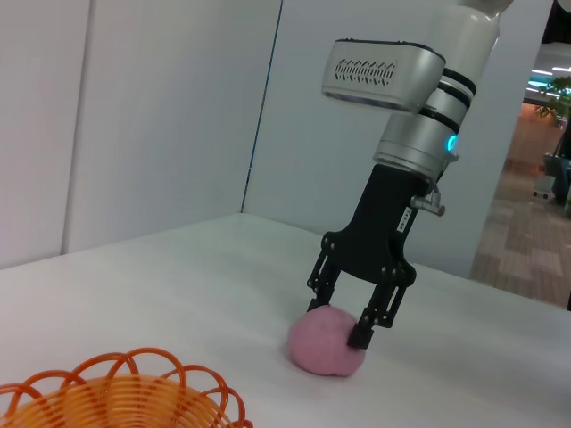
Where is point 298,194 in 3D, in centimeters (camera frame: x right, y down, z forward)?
(3.1, -3.6, 88.1)

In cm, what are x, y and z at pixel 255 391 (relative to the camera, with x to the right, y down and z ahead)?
(-1.7, 12.6, 39.3)

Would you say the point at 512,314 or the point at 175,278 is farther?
the point at 512,314

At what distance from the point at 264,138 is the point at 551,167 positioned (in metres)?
4.255

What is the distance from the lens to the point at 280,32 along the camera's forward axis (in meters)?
0.842

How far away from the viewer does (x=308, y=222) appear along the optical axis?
0.884m

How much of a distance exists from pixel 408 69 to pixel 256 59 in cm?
49.9

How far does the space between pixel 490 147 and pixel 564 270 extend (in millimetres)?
3182

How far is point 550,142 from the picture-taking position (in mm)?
4428

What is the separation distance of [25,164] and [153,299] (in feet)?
0.558

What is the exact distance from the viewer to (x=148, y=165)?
657 mm

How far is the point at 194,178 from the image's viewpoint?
75.5 cm

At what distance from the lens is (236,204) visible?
0.891 meters

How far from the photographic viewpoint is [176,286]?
548 mm

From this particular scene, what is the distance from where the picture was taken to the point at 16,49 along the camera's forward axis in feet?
1.510

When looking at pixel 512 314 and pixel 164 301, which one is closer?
pixel 164 301

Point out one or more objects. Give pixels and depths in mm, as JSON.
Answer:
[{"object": "peach", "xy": [326, 342], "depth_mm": 423}]

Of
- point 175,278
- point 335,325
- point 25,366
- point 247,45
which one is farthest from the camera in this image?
point 247,45
